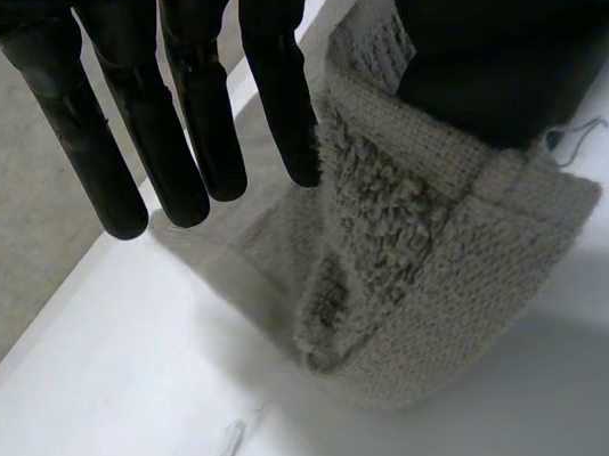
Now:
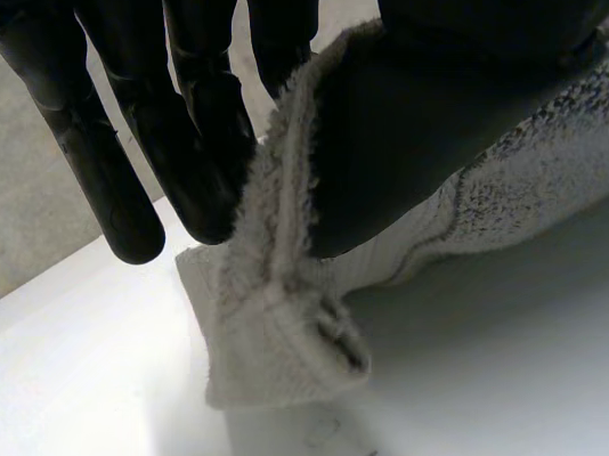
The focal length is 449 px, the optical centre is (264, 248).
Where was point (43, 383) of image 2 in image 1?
[27, 433]
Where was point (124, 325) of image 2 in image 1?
[91, 341]
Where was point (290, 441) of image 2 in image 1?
[260, 368]
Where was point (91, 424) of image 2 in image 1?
[71, 450]
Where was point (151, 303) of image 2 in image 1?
[112, 309]
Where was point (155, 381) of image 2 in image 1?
[124, 377]
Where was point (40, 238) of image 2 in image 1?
[5, 302]
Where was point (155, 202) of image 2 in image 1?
hidden
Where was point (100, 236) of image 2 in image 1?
[66, 278]
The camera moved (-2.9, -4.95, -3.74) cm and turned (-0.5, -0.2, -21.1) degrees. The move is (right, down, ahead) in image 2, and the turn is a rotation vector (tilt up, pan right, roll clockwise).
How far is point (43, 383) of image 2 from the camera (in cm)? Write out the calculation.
In image 1: (27, 433)
Lens distortion: small
Without the rotation = (27, 433) rotated by (0.5, 0.2, 21.1) degrees = (-20, 331)
Disparity in x = -20 - 43 = -63 px
Pixels from centre = -20 - 264 = -284 px
Depth = (focal length * move right - pixels from centre * move ahead) / disparity = (449 * (-2.9) - (-284) * (-3.74)) / (-63) = (-1302.1 - 1062.16) / (-63) = -2364.26 / (-63) = 37.5 cm
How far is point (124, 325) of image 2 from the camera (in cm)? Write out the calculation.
In image 1: (91, 341)
Lens distortion: small
Without the rotation = (91, 341) rotated by (0.5, 0.2, 21.1) degrees = (72, 269)
Disparity in y = 269 - 325 = -56 px
Pixels from centre = 269 - 248 = 21 px
Depth = (focal length * move down - pixels from centre * move ahead) / disparity = (449 * (-4.95) - 21 * (-3.74)) / (-56) = (-2222.55 - (-78.54)) / (-56) = -2144.01 / (-56) = 38.3 cm
